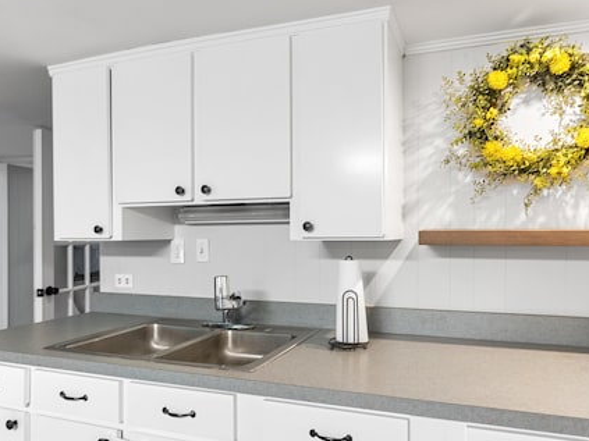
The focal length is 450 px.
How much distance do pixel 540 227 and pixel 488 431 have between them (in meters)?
0.89

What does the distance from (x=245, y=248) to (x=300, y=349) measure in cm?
69

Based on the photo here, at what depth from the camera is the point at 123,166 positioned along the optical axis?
212cm

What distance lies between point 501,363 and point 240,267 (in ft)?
4.16

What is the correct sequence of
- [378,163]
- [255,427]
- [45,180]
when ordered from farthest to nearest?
1. [45,180]
2. [378,163]
3. [255,427]

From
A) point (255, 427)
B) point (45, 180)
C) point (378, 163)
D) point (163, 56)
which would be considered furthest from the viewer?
point (45, 180)

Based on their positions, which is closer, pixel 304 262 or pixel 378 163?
pixel 378 163

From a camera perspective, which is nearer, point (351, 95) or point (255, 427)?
point (255, 427)

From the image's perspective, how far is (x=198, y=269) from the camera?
234 centimetres

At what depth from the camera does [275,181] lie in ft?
5.93

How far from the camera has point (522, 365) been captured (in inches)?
55.4

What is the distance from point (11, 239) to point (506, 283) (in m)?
4.31

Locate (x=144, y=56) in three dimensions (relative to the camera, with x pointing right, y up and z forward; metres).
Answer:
(-0.63, 0.70, 2.09)

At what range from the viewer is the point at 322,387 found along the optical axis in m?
1.28

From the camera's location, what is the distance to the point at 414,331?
1855 millimetres

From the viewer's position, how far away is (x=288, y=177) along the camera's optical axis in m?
1.78

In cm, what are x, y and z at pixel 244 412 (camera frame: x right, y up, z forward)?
(-15, -59, 139)

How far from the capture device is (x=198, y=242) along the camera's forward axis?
2339mm

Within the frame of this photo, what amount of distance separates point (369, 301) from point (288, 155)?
2.38ft

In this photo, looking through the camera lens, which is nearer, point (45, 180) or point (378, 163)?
point (378, 163)

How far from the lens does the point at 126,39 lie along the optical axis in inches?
79.1

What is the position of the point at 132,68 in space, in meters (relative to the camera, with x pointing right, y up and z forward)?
(-0.69, 0.66, 2.11)

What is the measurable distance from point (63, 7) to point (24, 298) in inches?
145
